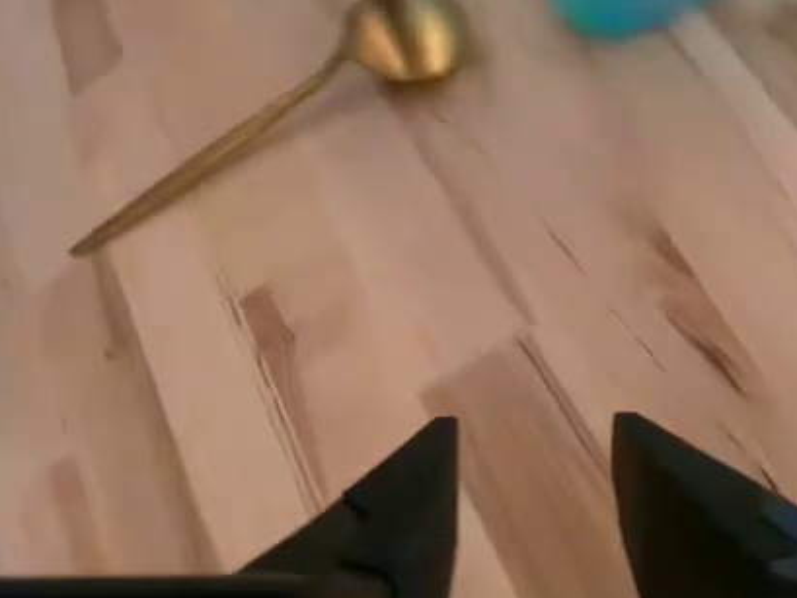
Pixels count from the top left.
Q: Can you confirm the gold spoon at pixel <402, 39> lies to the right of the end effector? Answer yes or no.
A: no
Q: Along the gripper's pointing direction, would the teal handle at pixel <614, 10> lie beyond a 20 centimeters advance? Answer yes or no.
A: no
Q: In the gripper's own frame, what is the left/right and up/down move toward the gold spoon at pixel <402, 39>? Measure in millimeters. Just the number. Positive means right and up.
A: [-36, 73]
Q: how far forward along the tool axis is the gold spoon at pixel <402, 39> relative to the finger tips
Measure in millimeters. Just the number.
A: 134
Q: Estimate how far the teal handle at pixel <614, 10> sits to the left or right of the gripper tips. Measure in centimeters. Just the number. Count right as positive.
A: 3.1
